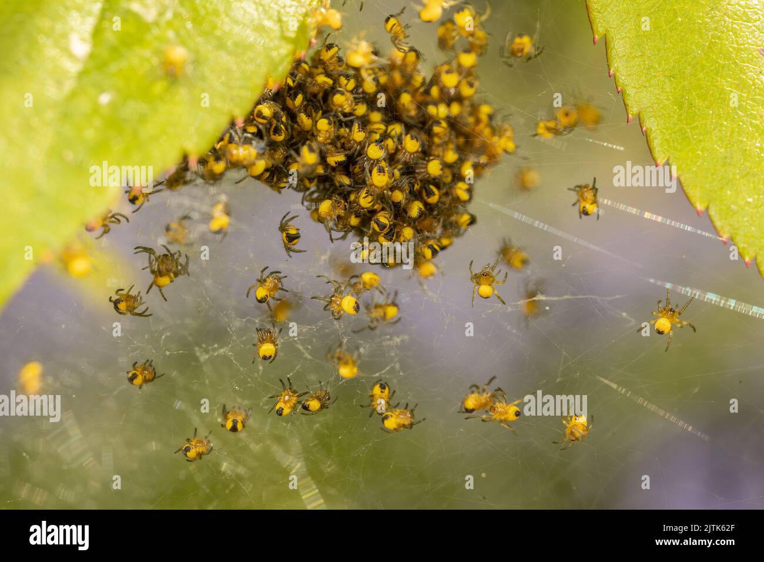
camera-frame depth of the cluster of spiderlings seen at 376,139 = 3 cm.
